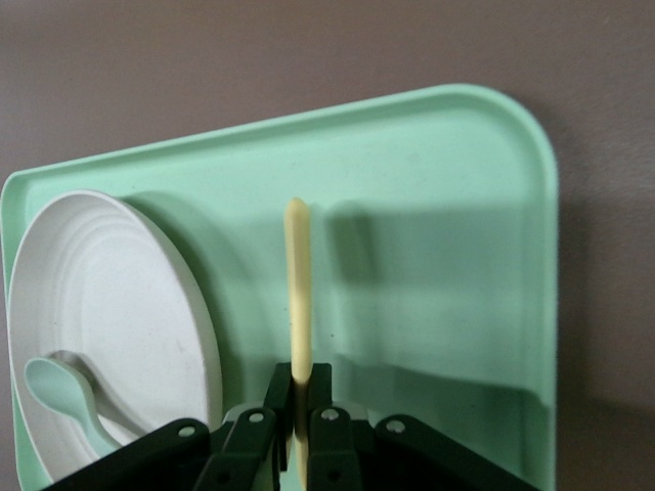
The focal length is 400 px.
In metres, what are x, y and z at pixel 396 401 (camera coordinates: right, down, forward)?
(0.026, 0.061, 0.156)

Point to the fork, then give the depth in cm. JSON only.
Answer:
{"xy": [296, 297], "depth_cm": 13.8}

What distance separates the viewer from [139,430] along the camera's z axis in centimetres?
24.1

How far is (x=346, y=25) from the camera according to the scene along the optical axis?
161 millimetres

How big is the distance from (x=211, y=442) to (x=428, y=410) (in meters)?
0.080

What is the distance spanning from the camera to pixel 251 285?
0.191 metres

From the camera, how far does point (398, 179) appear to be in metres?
0.151

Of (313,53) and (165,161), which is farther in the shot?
(165,161)

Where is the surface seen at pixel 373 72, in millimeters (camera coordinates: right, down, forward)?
(17, -69, 156)

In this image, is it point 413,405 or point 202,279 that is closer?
point 413,405

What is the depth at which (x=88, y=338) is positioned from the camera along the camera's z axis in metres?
0.265

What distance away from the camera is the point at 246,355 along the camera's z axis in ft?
0.638

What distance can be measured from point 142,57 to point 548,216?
230 millimetres

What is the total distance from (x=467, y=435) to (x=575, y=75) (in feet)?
0.413

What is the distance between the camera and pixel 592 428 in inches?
4.85

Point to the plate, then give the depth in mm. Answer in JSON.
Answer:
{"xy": [103, 297], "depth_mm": 253}

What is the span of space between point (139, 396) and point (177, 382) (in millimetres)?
39

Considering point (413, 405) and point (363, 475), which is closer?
point (363, 475)

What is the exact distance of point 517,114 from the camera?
12.7cm
